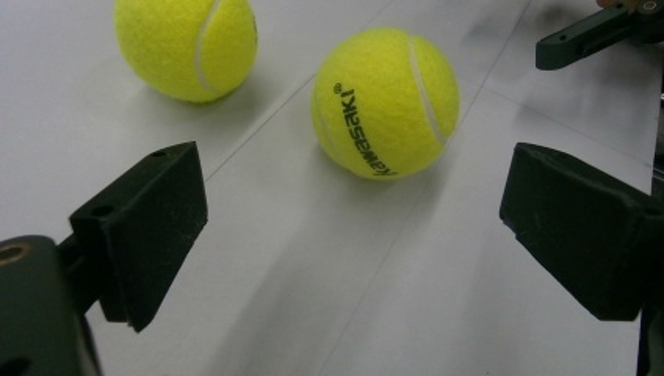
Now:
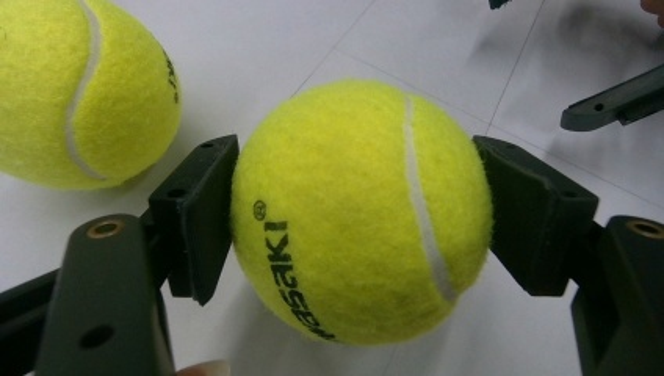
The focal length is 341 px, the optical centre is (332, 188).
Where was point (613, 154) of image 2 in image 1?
[576, 110]
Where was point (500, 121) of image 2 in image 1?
[488, 83]
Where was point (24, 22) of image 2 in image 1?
out of view
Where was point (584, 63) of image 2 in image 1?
hidden
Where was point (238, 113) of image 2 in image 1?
[289, 67]
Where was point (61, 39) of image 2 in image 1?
out of view
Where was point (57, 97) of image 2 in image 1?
[196, 19]
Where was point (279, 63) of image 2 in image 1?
[319, 36]
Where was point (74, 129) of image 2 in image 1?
[202, 42]
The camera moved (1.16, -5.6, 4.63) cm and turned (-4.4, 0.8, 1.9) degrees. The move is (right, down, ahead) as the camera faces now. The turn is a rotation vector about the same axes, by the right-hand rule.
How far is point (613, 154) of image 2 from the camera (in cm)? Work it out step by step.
Match in image 1: (576, 110)
Lens distortion: small
Without the rotation = (576, 110) rotated by (4.4, -0.8, -1.9) degrees = (571, 75)
Disparity in y = 75 - 154 = -79 px
Pixels from centre = 75 - 188 = -113 px
Depth = (focal length * move down - pixels from centre * move ahead) / disparity = (341 * (-5.6) - (-113) * 4.63) / (-79) = (-1909.6 - (-523.19)) / (-79) = -1386.41 / (-79) = 17.5 cm
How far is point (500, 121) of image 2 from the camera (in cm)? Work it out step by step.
Match in image 1: (488, 83)
Lens distortion: small
Without the rotation = (488, 83) rotated by (4.4, -0.8, -1.9) degrees = (482, 49)
Disparity in y = 49 - 121 = -72 px
Pixels from centre = 49 - 188 = -139 px
Depth = (focal length * move down - pixels from centre * move ahead) / disparity = (341 * (-5.6) - (-139) * 4.63) / (-72) = (-1909.6 - (-643.57)) / (-72) = -1266.03 / (-72) = 17.6 cm
